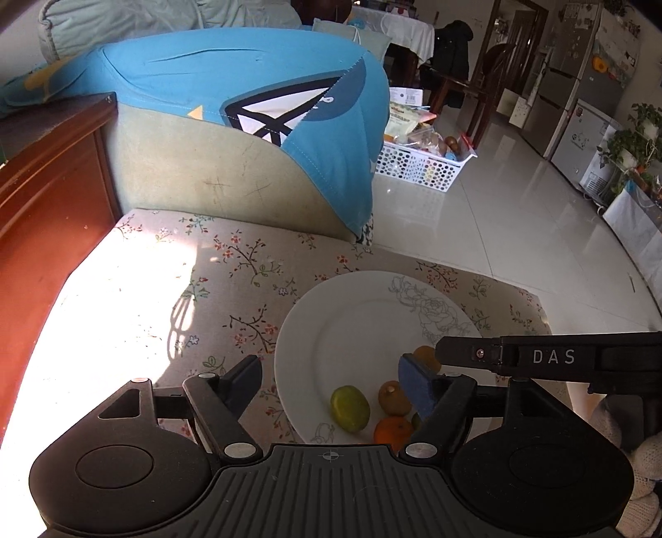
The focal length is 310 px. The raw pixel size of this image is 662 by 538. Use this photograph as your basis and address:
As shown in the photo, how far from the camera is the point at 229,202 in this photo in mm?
332

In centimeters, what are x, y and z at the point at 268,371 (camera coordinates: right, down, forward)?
(-5.3, 7.1, 24.8)

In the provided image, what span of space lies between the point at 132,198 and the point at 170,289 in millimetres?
163

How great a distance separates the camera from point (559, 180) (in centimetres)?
193.9

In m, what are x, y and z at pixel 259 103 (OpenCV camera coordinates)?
(-0.067, -0.168, 0.244)

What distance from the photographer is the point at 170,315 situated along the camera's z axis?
26.0 cm

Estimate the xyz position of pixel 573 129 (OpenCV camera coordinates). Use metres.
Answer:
(2.082, -1.349, 1.797)

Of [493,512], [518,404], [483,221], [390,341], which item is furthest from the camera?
[483,221]

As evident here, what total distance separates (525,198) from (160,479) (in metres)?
1.886

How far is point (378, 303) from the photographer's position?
30.2cm

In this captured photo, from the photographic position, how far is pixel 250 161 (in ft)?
0.956

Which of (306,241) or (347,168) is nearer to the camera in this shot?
(347,168)

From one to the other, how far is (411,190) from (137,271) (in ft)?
3.636

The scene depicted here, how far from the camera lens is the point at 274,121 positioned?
25.7cm

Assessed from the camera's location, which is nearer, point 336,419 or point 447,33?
point 336,419

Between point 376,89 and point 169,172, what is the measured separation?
9.48 inches

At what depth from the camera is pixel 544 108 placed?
2124mm

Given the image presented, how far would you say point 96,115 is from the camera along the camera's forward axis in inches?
8.38

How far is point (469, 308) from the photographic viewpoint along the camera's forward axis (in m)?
0.329

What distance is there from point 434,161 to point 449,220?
245 mm

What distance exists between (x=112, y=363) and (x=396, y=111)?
3.655 feet

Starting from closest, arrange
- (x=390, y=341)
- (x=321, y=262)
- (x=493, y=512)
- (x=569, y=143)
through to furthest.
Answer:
(x=493, y=512), (x=390, y=341), (x=321, y=262), (x=569, y=143)

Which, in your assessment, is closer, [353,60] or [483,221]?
[353,60]
